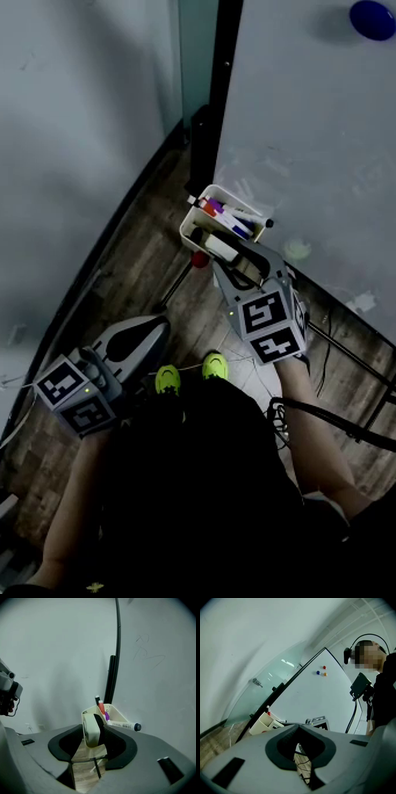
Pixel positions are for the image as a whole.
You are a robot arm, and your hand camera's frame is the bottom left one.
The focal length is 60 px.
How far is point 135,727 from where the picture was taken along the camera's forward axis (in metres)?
0.09

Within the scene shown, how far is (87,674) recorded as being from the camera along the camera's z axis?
22.68 inches

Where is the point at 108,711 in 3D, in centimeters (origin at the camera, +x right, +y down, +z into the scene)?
(3.8, 5.5, 20.1)

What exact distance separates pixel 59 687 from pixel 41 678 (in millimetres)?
224

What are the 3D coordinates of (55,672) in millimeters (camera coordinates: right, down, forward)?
(-408, -236, 455)

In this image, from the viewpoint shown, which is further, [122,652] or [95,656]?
[95,656]

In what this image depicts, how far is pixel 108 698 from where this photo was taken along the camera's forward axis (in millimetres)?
208

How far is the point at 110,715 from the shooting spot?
195 millimetres

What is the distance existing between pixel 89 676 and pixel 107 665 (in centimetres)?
25.4

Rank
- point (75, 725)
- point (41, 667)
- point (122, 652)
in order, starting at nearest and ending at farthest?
point (75, 725)
point (122, 652)
point (41, 667)

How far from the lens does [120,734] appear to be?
6.7cm

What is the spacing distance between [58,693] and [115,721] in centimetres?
61.2

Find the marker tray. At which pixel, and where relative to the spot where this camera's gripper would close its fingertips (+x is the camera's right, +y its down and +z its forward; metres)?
(117, 716), offset (0.074, 0.007, 0.054)

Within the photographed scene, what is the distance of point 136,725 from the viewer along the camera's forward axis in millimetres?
92

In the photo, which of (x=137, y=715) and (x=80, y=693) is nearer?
(x=137, y=715)

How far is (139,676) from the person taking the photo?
0.10 metres

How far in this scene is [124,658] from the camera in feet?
0.44

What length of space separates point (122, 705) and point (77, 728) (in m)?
0.12
